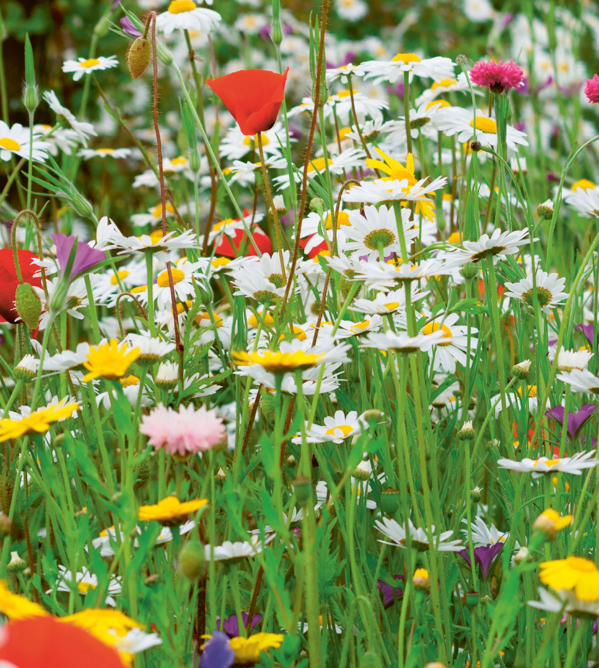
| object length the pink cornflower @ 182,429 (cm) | 3.7 |
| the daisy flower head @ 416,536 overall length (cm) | 4.6 |
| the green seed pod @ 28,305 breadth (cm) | 1.3 |
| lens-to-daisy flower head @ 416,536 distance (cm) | 54.5 |
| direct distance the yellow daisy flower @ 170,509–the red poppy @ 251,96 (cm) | 31.5 |
